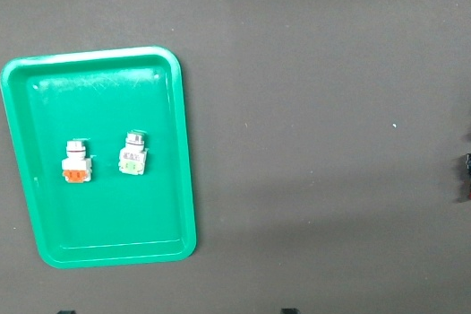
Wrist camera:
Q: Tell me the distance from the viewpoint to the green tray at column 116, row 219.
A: Along the camera's viewing axis, the green tray at column 116, row 219 is 58.7 cm out.
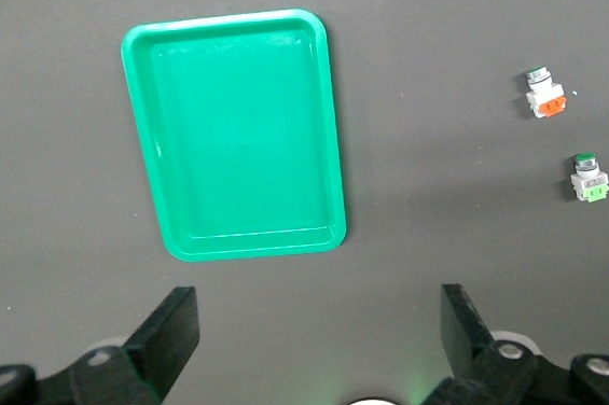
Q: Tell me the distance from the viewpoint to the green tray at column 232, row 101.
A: Along the camera's viewing axis, the green tray at column 232, row 101 is 57.1 cm out.
